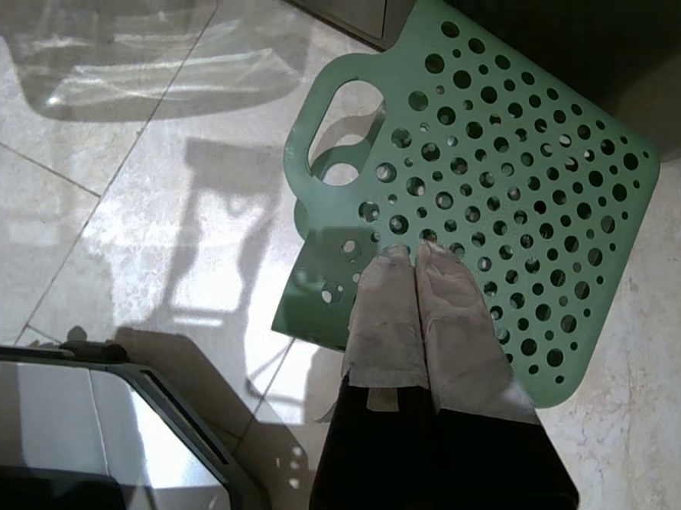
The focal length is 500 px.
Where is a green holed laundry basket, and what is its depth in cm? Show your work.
Position in the image: (507, 174)
Opposite edges: (287, 139), (625, 264)
Apparent size = √((625 − 287)² + (264 − 139)²) = 360 px
Actual size ≈ 36.0 cm
Depth = focal length × actual size / apparent size = 500 × 36.0 / 360 = 50.0 cm
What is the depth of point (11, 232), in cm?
69.4
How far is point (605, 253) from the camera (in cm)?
49.9
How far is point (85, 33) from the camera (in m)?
0.72
